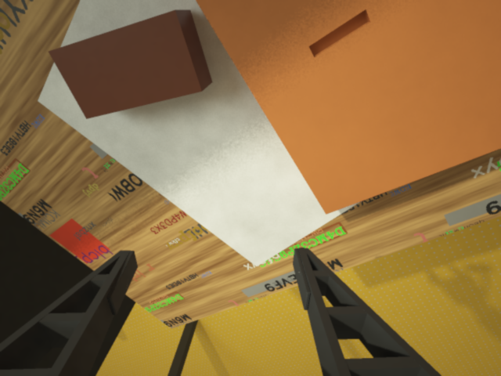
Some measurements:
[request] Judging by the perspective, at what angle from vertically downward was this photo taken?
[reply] Approx. 34°.
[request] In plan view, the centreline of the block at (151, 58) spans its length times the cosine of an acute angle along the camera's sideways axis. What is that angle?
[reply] Approx. 14°.
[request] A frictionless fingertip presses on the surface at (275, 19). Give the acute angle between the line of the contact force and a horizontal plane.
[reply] Approx. 90°.
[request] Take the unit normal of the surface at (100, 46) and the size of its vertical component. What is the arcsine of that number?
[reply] Approx. 90°.
